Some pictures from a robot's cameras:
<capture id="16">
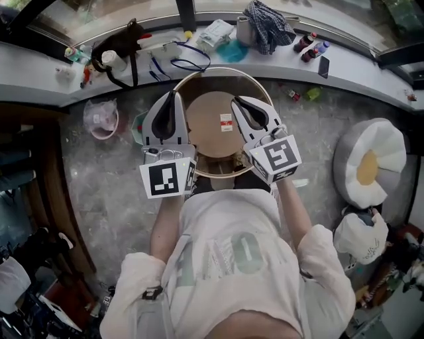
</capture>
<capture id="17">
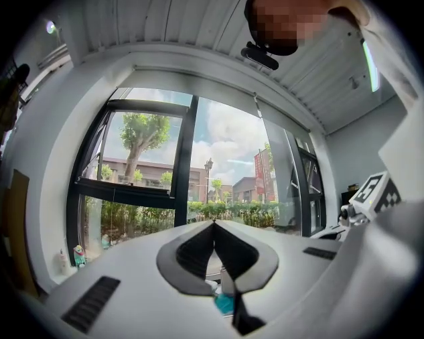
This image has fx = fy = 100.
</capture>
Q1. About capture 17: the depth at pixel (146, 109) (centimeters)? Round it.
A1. About 77cm.

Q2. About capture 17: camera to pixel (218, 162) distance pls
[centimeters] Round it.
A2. About 84cm.

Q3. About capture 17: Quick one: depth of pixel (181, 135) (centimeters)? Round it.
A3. About 76cm.

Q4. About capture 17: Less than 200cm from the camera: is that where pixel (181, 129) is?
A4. Yep.

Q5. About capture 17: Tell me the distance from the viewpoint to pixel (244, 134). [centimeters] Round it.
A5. About 103cm.

